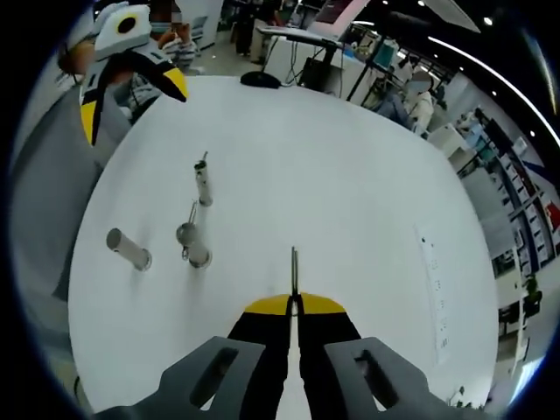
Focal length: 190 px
i need the depth for the spot at 151,302

~137 mm

i need the depth for the spot at 324,135

~356 mm

i need the depth for the spot at 361,81

~1517 mm

i need the depth for the spot at 303,170

~285 mm

i need the depth for the spot at 302,75

~1629 mm

i need the depth for the spot at 263,201

~236 mm

If I'm looking through this camera, how far away is the spot at 143,225?

~172 mm

